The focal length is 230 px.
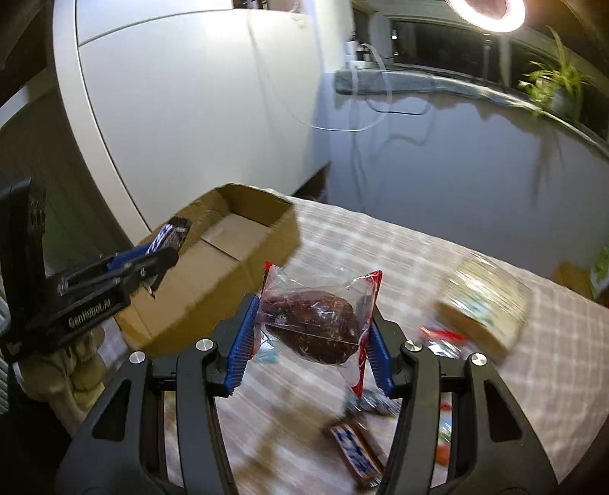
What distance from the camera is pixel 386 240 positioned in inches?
12.40

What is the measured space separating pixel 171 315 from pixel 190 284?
0.177 ft

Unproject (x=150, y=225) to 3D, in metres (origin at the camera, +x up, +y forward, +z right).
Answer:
(0.024, 0.333, -0.261)

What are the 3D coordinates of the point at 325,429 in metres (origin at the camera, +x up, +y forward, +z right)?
(-0.166, 0.156, 0.017)

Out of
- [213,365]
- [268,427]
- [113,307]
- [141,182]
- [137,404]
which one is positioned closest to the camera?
[137,404]

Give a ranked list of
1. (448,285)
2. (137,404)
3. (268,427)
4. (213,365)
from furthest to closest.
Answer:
(448,285)
(268,427)
(213,365)
(137,404)

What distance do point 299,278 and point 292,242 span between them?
0.05 meters

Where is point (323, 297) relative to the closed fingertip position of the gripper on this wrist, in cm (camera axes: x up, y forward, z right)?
(1.1, -2.5, 0.7)

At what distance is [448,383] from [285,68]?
636mm

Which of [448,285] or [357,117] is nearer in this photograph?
[448,285]

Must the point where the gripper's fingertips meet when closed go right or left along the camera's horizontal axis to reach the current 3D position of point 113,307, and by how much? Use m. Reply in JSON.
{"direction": "left", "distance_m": 0.116}

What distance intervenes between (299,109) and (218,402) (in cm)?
65.3

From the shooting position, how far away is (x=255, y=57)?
38.3cm

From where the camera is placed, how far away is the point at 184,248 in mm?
344

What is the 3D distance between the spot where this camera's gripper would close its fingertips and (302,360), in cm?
11.7

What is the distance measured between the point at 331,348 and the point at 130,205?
0.35m

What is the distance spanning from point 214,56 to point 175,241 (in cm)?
36.9

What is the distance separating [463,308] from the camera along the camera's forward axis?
19.2 cm

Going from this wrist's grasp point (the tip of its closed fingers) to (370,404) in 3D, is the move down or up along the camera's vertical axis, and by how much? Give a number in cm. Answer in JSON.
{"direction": "down", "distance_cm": 10.7}

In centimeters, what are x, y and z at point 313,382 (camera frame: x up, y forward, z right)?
(-13.4, 19.3, 0.8)

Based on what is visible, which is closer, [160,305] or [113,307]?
[113,307]

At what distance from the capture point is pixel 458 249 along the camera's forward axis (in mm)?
283

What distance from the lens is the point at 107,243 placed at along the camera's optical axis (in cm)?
35.5

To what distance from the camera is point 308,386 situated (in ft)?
0.62

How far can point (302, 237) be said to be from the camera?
34.2cm

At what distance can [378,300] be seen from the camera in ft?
0.82

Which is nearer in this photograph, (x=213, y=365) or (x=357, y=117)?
(x=213, y=365)
